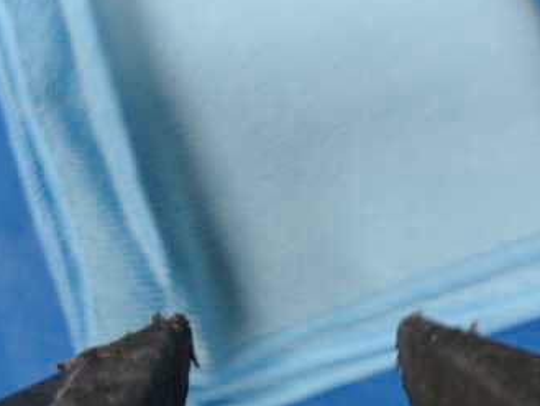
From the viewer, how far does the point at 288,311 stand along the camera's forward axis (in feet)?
0.917

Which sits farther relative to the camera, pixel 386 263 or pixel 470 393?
pixel 386 263

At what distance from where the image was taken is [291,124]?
285 mm

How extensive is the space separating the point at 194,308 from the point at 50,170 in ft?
0.173

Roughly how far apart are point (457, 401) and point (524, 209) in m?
0.163

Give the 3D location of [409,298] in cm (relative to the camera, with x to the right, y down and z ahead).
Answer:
(3.6, 2.5, 27.9)

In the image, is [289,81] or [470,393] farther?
[289,81]

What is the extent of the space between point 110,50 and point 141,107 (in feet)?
0.058

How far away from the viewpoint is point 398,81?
0.288 metres

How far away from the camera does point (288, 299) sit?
279mm

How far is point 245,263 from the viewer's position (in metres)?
0.280

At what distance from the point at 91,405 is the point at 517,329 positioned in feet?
0.654

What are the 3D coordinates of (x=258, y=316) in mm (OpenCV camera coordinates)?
(-3, 30, 279)

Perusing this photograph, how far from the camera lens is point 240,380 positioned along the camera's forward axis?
276 mm

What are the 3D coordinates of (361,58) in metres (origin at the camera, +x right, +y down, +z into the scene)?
(0.024, -0.038, 0.289)

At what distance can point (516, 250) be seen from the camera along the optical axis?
0.282 metres

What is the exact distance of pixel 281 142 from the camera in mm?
285

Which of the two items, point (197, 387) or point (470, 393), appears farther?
point (197, 387)

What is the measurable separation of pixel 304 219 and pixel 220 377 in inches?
1.84

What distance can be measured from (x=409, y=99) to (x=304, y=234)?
0.149ft

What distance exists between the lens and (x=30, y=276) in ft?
0.917
